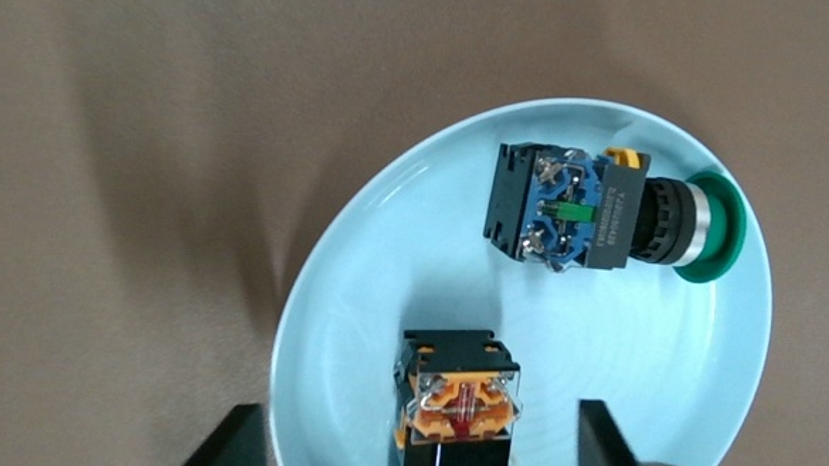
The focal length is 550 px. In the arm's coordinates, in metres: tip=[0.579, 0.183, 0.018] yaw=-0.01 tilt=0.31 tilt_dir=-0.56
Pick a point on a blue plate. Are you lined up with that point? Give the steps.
Blue plate: at (646, 342)
Going straight down, the gripper lands at: (421, 409)
Gap right in the picture: about 0.097 m
Gap up in the picture: about -0.006 m (as if seen from straight overhead; perspective puts the point's pixel above the landing spot)
Picture right, in the arm's axes = (cos(yaw), sin(yaw)) = (cos(-0.01), sin(-0.01)) = (1.000, -0.010)
Picture up, in the arm's axes = (-sin(yaw), cos(yaw)) = (0.010, 1.000)
Move = gap right * picture right + gap up * picture up = 0.097 * (1.000, -0.010) + (-0.006) * (0.010, 1.000) = (0.097, -0.007) m
Goal = tip + move = (0.579, 0.183) + (0.097, -0.007) = (0.676, 0.176) m
Length of the move = sqrt(0.097^2 + (-0.007)^2) = 0.097 m
Lined up (within 0.02 m)? 0.097 >= 0.02, so no
